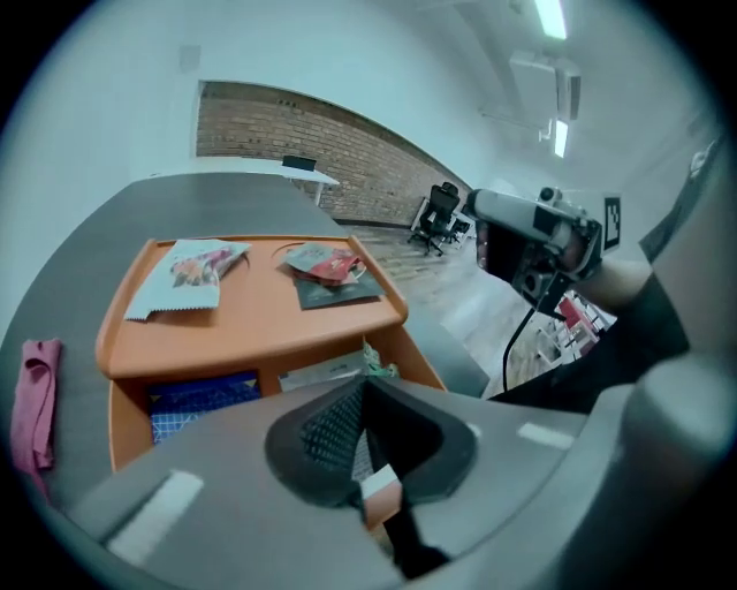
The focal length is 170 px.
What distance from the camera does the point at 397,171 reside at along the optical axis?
2038 millimetres

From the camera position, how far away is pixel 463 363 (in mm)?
227

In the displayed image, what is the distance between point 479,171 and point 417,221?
6.053 ft

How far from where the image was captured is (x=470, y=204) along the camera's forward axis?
12.4 centimetres

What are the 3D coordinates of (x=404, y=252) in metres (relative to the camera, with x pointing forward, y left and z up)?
(2.172, -0.539, 0.501)

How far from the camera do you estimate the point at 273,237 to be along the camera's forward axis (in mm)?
178

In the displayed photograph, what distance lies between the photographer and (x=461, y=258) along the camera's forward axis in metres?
2.899

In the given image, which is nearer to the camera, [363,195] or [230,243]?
[230,243]

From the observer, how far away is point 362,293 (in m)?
0.158

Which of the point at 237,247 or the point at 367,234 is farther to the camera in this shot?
the point at 367,234

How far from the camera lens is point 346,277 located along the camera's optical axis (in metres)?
0.155

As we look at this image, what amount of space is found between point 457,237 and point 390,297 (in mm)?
4032

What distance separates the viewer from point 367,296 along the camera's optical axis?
16.2cm

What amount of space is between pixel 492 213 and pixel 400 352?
0.147 m

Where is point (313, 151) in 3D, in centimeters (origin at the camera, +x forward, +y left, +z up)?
(139.0, 47.3, 136.3)

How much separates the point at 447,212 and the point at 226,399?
2.505 meters

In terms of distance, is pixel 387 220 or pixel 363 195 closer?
pixel 363 195

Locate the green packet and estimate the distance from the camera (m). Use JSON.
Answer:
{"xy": [379, 367], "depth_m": 0.171}
